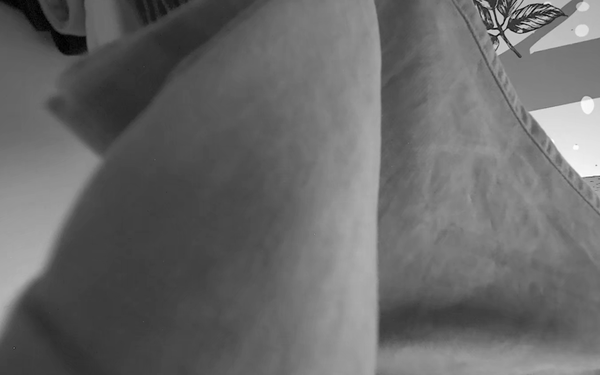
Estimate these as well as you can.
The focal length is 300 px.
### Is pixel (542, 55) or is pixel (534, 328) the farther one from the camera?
pixel (542, 55)

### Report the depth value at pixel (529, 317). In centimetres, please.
around 12.6 cm

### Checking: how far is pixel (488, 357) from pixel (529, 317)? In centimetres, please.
around 2.5 cm

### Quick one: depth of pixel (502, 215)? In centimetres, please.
around 13.1 cm

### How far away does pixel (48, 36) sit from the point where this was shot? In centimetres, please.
around 22.5 cm

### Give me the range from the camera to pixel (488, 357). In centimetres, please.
around 12.1 cm

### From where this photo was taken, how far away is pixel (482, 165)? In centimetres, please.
around 13.2 cm

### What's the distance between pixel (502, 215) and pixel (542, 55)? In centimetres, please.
around 45.1 cm

